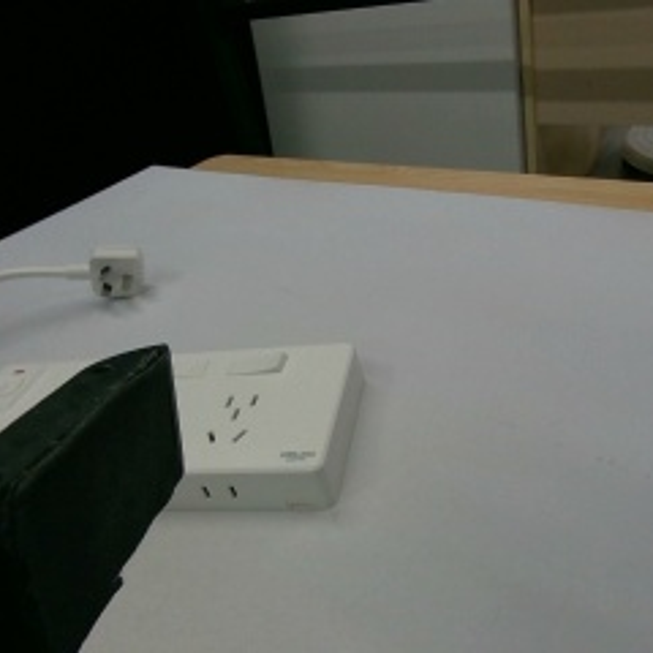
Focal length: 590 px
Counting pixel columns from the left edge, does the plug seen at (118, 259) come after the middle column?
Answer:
No
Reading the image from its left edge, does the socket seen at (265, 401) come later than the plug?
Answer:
Yes
